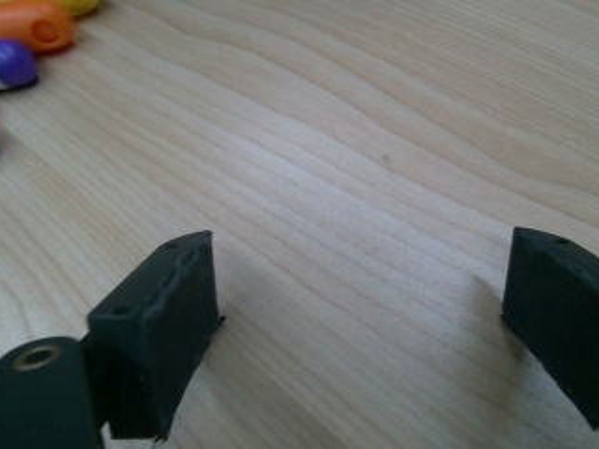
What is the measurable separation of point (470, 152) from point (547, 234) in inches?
2.01

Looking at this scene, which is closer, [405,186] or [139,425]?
[139,425]

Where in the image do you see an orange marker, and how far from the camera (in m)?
[0,27], 0.144 m

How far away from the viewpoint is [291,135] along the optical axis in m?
0.13

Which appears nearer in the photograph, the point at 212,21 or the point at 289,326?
the point at 289,326

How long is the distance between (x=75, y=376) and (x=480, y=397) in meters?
0.08

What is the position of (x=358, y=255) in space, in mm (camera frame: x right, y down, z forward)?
(16, 8, 111)

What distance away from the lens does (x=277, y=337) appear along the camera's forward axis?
101 millimetres

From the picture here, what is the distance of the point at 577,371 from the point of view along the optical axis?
0.213 feet

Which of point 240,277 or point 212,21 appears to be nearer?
point 240,277

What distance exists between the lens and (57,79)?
0.494 ft

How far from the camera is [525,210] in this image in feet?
0.37

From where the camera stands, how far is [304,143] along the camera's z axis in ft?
0.43

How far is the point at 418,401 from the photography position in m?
0.09

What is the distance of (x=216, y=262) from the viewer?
0.370 feet

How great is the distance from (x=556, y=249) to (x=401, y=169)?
57 millimetres

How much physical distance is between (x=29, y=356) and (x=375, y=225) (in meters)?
0.08

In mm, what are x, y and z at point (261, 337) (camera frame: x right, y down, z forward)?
(-9, 28, 102)
